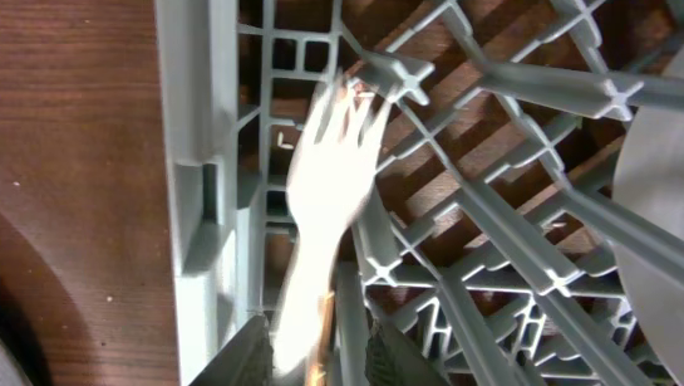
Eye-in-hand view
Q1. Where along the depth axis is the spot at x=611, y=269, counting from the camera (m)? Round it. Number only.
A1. 0.21

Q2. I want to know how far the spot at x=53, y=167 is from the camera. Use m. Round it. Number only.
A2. 0.20

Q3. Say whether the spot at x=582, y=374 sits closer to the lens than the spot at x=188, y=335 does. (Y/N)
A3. N

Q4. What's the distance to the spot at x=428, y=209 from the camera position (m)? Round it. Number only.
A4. 0.20

